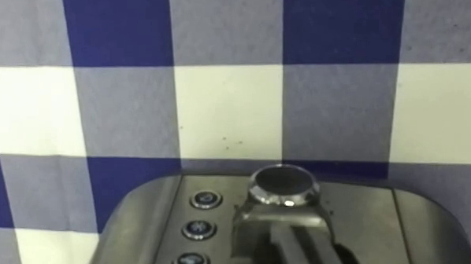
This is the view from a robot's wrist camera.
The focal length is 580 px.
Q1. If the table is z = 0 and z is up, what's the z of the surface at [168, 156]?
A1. 0.0 centimeters

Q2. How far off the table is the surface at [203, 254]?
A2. 7.5 centimeters

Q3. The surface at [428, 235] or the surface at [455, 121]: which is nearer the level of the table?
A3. the surface at [455, 121]

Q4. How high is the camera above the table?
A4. 22.6 centimeters

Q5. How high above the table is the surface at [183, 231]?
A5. 6.1 centimeters

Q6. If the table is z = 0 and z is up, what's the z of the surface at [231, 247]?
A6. 7.0 centimeters

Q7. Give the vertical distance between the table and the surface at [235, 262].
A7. 7.7 centimeters

